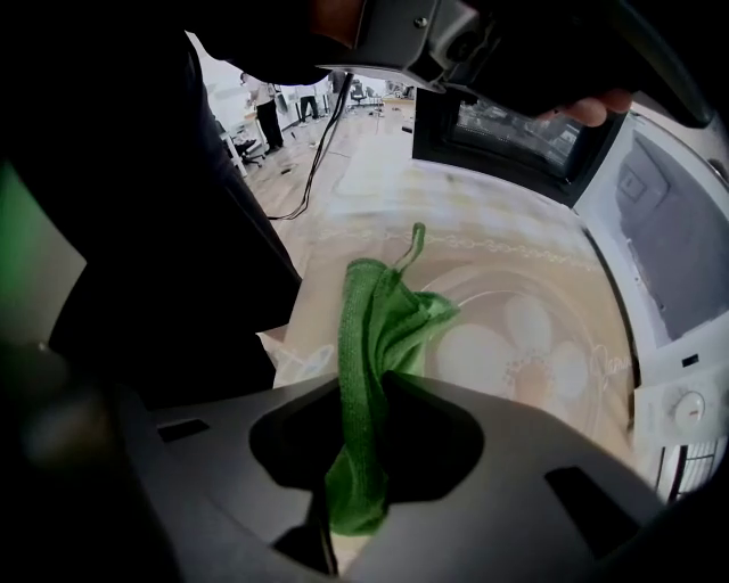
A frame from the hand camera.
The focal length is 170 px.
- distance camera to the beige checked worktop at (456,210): 21.3 centimeters.
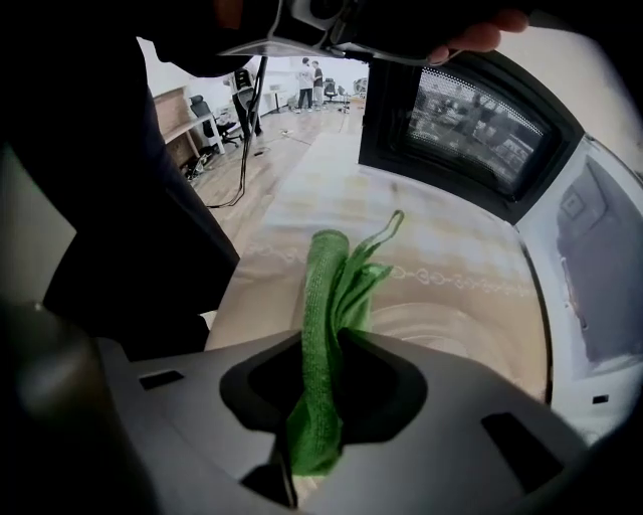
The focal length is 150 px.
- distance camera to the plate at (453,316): 12.7 centimeters.
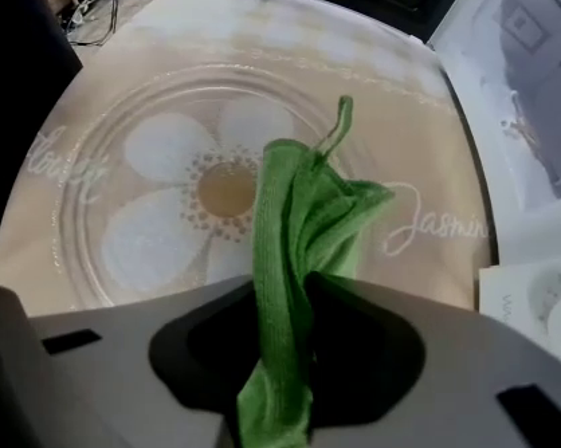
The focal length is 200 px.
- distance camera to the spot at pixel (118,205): 12.4 centimeters.
